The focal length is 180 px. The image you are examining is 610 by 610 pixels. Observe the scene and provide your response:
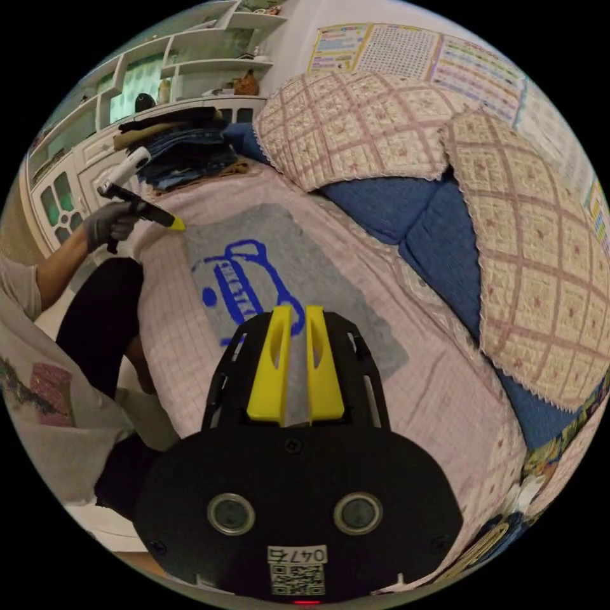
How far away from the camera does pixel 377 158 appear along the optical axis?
43.0 cm

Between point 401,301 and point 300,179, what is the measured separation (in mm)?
639

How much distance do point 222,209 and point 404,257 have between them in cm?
64.3

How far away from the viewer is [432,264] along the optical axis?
17.94 inches

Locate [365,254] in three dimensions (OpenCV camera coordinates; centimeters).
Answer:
(16.8, -16.2, 48.6)

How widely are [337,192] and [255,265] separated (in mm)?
442

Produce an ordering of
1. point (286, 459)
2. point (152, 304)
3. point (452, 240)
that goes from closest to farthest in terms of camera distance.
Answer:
point (286, 459) → point (152, 304) → point (452, 240)

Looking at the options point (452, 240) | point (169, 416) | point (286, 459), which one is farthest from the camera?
point (452, 240)

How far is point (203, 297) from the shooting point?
0.34 meters

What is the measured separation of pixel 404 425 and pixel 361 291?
0.32 meters

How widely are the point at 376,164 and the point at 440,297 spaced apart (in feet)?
1.60

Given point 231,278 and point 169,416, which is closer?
point 169,416

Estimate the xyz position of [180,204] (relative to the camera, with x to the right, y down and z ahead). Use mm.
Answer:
(-476, -394, 493)

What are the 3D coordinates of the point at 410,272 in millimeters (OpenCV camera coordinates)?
(345, -127, 530)

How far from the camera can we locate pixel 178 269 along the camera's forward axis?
35.8cm

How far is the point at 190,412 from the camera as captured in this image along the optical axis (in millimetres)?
232

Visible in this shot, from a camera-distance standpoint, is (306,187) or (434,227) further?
(306,187)

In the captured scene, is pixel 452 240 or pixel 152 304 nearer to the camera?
pixel 152 304

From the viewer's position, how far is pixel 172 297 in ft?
1.06

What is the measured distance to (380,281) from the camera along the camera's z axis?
0.45 m

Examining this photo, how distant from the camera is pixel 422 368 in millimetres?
349

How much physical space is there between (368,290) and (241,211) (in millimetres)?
454

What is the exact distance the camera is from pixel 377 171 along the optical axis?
0.45 m
